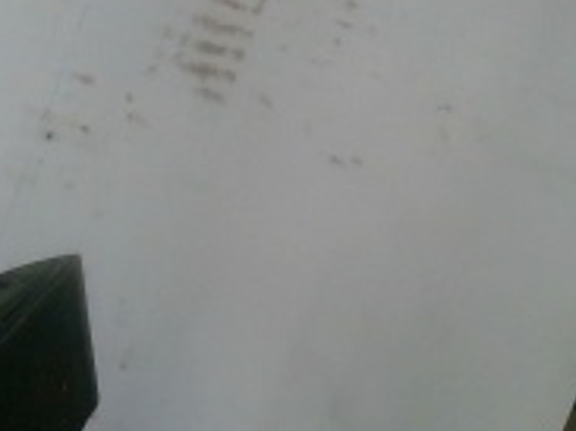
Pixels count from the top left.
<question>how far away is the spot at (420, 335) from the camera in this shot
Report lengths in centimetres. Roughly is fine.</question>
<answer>Roughly 35cm from the viewpoint.</answer>
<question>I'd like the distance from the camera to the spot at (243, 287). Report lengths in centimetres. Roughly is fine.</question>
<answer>Estimated at 34cm.</answer>
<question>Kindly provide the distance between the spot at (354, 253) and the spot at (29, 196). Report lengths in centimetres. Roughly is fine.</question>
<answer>My estimate is 16cm.</answer>
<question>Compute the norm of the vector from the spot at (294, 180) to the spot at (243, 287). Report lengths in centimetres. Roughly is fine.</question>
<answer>approx 6cm</answer>
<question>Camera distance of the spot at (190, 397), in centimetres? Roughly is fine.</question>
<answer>Its depth is about 34cm.</answer>
